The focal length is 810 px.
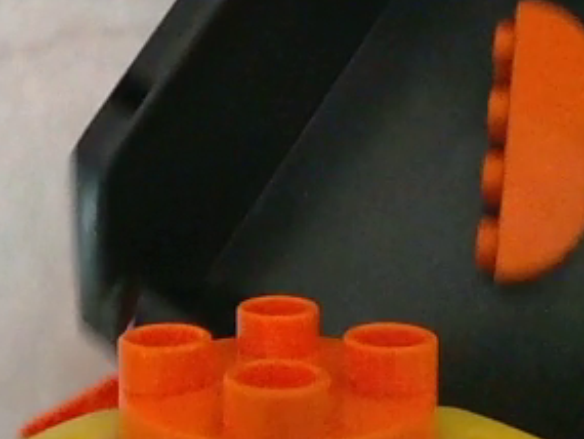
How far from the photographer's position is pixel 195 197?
0.19 metres

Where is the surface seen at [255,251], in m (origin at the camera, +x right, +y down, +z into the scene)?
(-0.010, 0.008, 0.225)

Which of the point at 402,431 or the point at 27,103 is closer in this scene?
the point at 402,431

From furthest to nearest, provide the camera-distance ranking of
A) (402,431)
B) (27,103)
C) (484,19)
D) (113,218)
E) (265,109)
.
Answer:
(27,103) → (484,19) → (265,109) → (113,218) → (402,431)

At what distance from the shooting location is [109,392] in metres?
0.21

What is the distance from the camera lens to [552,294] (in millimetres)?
204

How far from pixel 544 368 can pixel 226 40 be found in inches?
4.40

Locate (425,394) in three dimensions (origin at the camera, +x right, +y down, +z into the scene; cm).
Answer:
(1.2, 1.6, 7.7)

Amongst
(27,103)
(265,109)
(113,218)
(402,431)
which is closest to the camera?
(402,431)

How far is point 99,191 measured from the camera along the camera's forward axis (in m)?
0.16

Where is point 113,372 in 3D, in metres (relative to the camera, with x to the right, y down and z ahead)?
(-0.051, 0.043, 0.234)

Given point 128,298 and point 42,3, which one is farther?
point 42,3

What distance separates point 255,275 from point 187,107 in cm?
7.0

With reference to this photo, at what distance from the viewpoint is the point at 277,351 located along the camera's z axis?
0.276ft

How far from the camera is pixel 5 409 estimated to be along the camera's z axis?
0.24m

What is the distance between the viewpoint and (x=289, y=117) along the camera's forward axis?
214 millimetres

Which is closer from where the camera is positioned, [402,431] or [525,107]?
[402,431]

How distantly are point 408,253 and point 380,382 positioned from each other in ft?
0.46

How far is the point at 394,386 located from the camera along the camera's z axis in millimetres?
76

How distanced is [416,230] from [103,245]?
85 millimetres

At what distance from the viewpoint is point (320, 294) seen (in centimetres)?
21.9

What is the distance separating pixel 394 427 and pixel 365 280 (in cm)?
14.5

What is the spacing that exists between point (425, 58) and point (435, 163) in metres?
0.03
